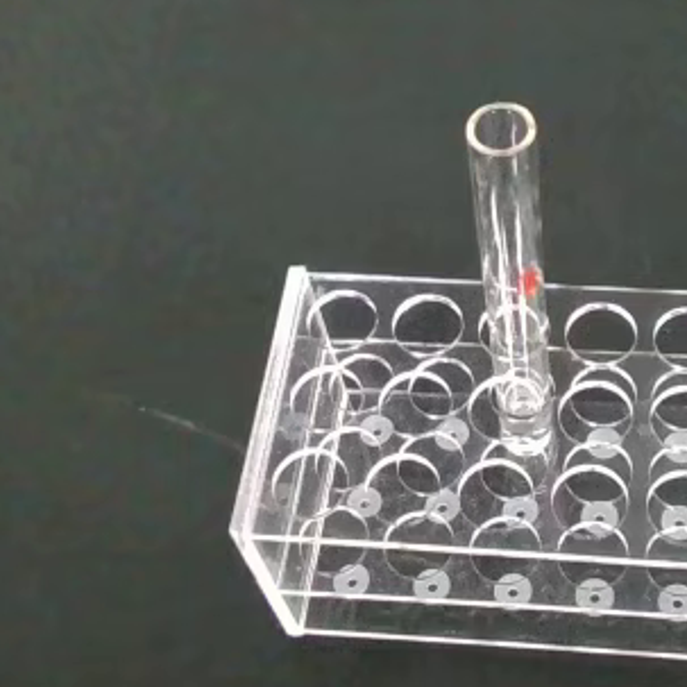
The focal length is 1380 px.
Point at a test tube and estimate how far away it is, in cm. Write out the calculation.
Position in the image: (504, 128)
Opposite edges: (481, 263), (540, 260)
Apparent size = √((540 - 481)² + (263 - 260)²) = 59 px
Real size ≈ 1.5 cm
Distance = focal length · real size / apparent size = 1380 · 1.5 / 59 = 35.1 cm
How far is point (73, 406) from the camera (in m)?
0.453
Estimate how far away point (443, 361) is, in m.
0.388
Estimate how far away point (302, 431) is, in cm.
37.5
